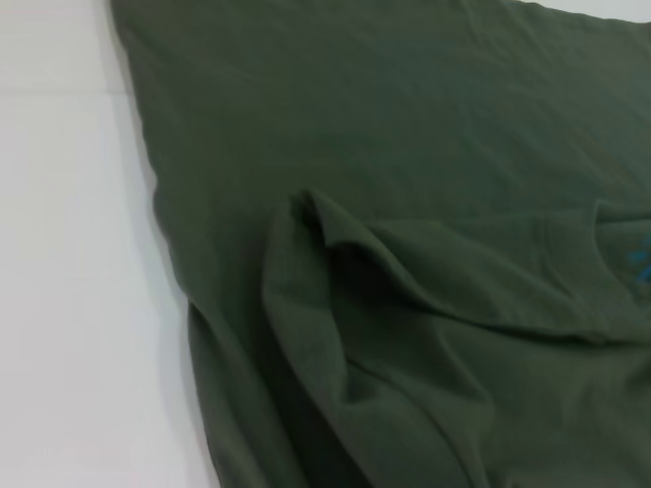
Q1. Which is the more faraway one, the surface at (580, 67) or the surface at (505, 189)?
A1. The surface at (580, 67).

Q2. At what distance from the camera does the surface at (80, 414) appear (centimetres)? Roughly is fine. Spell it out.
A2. Twenty centimetres.

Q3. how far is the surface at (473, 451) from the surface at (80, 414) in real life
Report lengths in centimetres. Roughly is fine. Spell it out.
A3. Fourteen centimetres.

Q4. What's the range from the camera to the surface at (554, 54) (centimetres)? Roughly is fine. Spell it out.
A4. Forty-nine centimetres.

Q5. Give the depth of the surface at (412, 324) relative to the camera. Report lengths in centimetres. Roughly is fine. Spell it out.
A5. Twenty-seven centimetres.

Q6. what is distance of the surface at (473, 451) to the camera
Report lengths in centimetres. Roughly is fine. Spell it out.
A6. Twenty-three centimetres.

